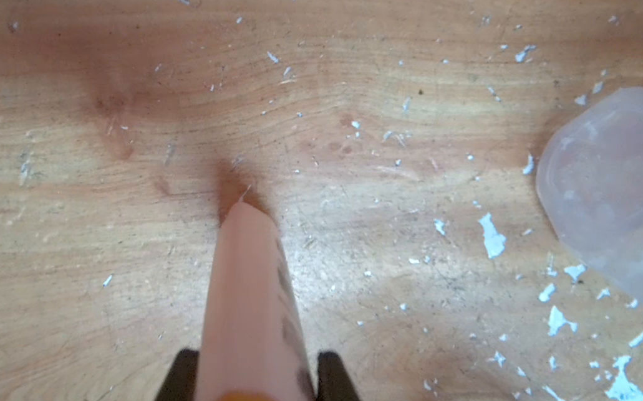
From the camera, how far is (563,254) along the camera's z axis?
0.210 meters

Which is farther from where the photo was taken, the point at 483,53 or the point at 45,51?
the point at 483,53

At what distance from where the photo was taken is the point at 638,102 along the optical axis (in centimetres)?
19.3

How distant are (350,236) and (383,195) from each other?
2.2 centimetres

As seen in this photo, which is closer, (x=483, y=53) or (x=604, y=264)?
(x=483, y=53)

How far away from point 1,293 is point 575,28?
255 mm

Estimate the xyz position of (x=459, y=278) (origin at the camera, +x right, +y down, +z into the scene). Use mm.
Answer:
(60, 30, 203)

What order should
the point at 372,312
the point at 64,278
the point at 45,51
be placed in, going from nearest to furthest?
the point at 45,51 < the point at 64,278 < the point at 372,312

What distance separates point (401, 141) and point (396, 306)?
0.070 meters

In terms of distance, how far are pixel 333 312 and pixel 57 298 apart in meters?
0.118

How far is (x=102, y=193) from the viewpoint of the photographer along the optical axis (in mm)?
159

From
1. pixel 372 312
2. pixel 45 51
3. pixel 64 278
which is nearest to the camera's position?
pixel 45 51

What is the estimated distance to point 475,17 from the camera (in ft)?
0.547

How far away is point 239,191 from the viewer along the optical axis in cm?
17.0

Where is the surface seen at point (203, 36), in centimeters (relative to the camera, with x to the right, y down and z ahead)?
(-4.5, -5.8, 14.8)

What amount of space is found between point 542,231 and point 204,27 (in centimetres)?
16.7

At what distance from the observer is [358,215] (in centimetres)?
18.4

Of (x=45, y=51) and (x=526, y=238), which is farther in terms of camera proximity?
(x=526, y=238)

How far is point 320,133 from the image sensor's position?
0.169 metres

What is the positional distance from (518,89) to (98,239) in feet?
0.594

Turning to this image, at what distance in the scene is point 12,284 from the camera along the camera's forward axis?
0.535ft

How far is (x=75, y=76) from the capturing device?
0.467 ft

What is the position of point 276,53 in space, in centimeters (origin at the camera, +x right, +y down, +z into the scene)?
(-1.7, -5.3, 15.5)
